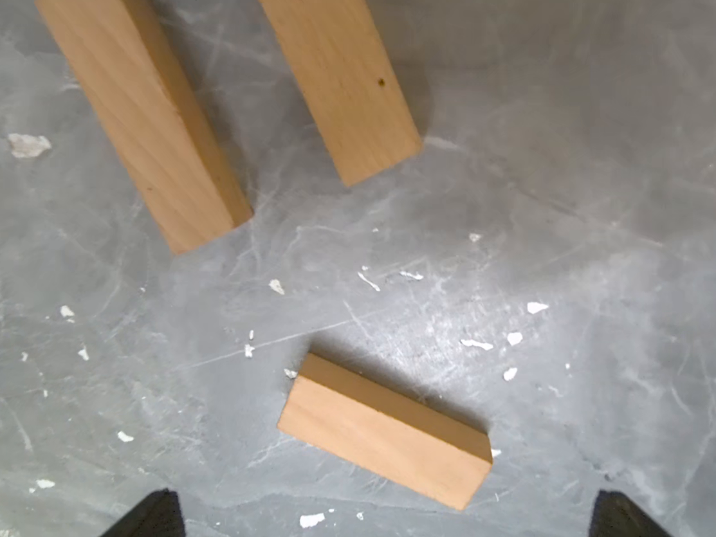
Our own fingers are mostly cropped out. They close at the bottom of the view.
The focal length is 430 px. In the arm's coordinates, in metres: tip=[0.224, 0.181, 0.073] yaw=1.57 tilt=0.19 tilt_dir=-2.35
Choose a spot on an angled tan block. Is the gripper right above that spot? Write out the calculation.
Angled tan block: pixel (344, 414)
Spot straight below the gripper: (403, 352)
Error right in the picture ≈ -0.019 m
Error up in the picture ≈ -0.016 m
Picture right, in the arm's axes = (cos(yaw), sin(yaw)) = (cos(1.57), sin(1.57)) = (0.001, 1.000)
Picture up, in the arm's axes = (-sin(yaw), cos(yaw)) = (-1.000, 0.001)
Move = error right * picture right + error up * picture up = -0.019 * (0.001, 1.000) + (-0.016) * (-1.000, 0.001) = (0.016, -0.019) m
Target = tip + move = (0.224, 0.181) + (0.016, -0.019) = (0.240, 0.162) m
Length of the move = sqrt(0.016^2 + (-0.019)^2) = 0.025 m
Lined up (within 0.02 m)? 0.025 >= 0.02, so no
